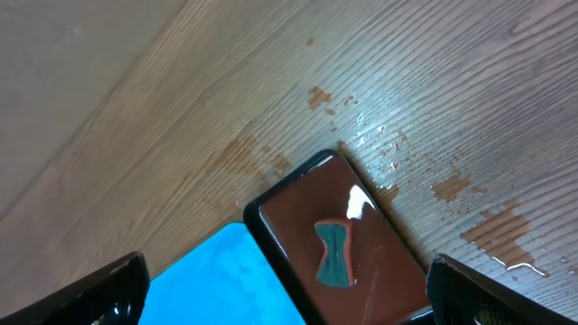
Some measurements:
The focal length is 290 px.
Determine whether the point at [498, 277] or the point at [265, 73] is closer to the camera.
point at [498, 277]
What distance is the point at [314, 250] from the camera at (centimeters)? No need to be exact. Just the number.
45
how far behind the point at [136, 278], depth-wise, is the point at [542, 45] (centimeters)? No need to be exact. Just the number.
24
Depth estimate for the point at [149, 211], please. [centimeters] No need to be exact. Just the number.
59
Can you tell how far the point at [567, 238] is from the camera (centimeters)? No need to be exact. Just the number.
33
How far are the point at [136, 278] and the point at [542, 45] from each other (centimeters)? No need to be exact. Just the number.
45
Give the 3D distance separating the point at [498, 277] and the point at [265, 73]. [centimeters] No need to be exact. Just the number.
43
